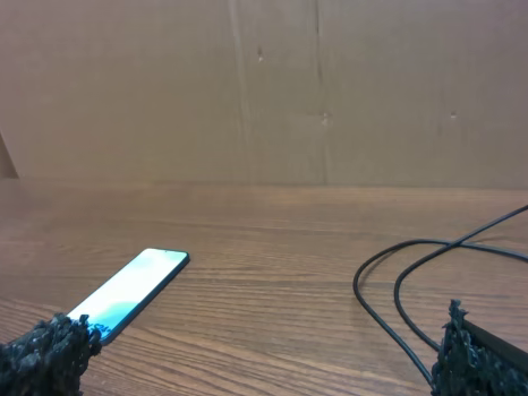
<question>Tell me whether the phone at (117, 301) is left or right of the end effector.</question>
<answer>Left.</answer>
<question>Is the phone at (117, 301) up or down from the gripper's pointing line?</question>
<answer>Down.</answer>
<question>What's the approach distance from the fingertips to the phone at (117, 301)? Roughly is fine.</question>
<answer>~0.25 m.</answer>
